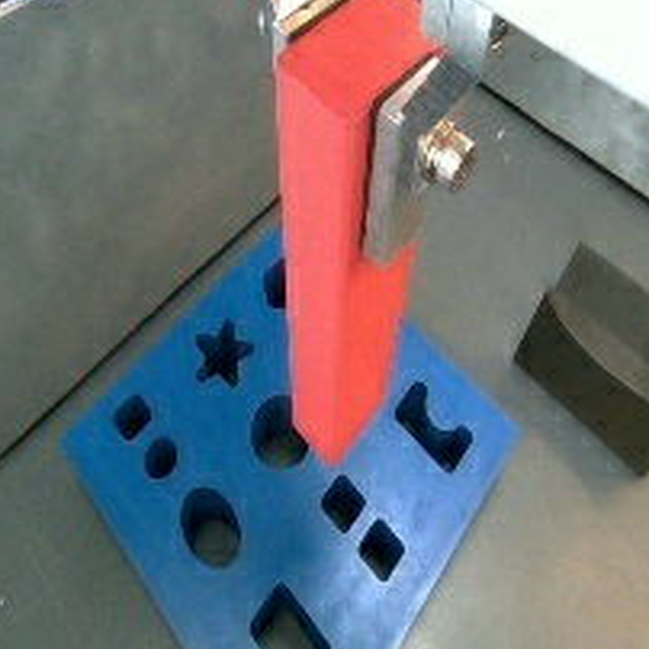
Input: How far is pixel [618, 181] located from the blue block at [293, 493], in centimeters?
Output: Approximately 46.0cm.
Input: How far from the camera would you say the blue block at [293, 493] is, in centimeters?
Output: Approximately 33.8cm.
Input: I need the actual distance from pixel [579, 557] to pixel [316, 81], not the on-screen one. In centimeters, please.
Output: Approximately 36.5cm.
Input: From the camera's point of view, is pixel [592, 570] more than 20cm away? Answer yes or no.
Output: Yes.
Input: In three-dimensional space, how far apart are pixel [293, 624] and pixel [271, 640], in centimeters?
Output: Approximately 1.7cm.
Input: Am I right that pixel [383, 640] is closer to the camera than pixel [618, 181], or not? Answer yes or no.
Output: Yes.
